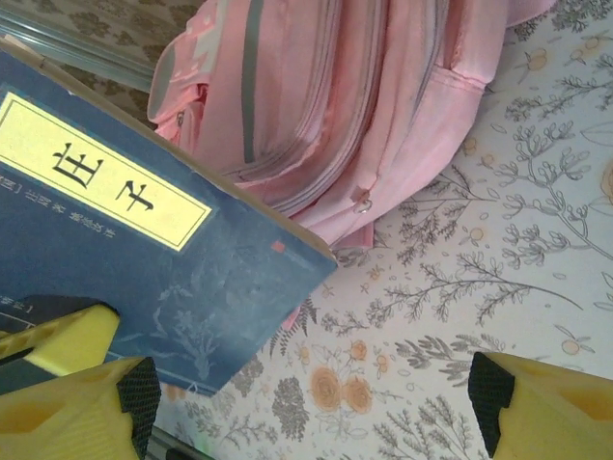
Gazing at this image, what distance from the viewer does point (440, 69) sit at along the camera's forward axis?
0.765ft

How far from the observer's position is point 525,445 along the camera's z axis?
0.234ft

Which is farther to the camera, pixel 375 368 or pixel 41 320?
pixel 375 368

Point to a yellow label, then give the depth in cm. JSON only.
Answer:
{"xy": [104, 172], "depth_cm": 16.6}

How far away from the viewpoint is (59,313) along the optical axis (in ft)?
0.641

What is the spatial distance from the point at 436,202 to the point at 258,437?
0.330 meters

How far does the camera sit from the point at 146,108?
34.81 inches

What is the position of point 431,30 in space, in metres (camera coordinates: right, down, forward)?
(0.075, -0.120, 0.224)

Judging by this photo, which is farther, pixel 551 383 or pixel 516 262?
pixel 516 262

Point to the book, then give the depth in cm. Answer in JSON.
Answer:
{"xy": [190, 287], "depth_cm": 20.6}

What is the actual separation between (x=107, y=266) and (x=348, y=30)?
8.32 inches

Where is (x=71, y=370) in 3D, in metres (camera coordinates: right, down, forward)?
(-0.115, 0.069, 0.183)

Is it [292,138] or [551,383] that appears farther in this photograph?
[292,138]

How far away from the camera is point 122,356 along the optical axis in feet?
0.721

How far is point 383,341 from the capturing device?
0.318 m

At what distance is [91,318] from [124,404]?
0.136 meters

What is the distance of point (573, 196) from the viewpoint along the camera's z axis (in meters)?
0.227

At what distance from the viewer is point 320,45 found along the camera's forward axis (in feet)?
0.827

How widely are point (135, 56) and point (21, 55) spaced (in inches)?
31.52
